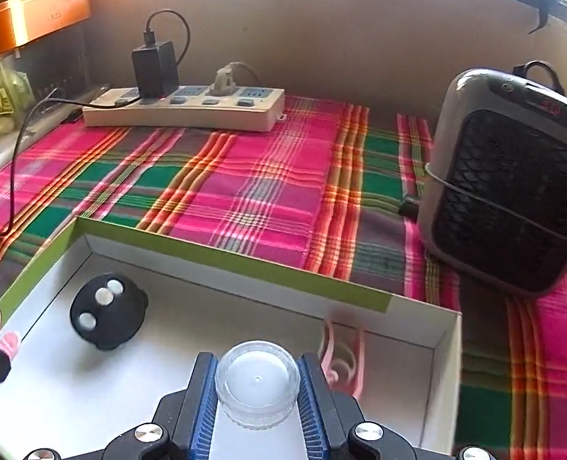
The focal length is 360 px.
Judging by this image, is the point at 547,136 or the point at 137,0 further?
the point at 137,0

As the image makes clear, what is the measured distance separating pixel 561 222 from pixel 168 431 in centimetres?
21.6

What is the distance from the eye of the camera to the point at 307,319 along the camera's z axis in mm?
195

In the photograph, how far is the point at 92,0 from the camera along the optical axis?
459 mm

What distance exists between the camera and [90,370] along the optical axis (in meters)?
0.165

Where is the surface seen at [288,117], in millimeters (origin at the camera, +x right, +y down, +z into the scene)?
(7, -131, 404)

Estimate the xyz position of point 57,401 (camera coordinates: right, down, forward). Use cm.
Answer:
(-12.1, 9.0, 14.9)

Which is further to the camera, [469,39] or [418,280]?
[469,39]

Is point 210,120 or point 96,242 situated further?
point 210,120

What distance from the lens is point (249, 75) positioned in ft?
1.513

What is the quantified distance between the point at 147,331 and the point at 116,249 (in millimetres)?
65

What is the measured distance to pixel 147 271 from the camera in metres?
0.220

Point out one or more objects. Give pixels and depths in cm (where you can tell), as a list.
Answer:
- power strip (186, 107): 37.2 cm
- white tray (443, 379): 14.8 cm
- pink clip (344, 349): 16.7 cm
- clear round jar (258, 383)
- black disc (109, 310): 17.4 cm
- heater (519, 192): 17.2 cm

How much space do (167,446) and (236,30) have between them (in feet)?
1.721

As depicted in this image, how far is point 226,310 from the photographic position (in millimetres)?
199

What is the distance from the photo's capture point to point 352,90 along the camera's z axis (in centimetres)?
46.8

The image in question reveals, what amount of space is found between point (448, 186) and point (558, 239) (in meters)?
0.077

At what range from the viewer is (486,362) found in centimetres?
17.7
